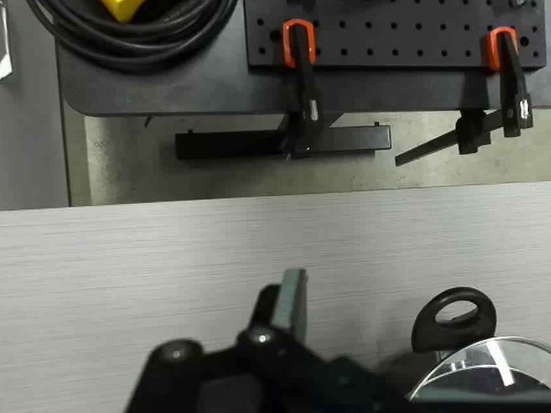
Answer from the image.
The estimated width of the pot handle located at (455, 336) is 8.3 centimeters.
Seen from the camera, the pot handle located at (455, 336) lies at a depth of 45.4 centimeters.
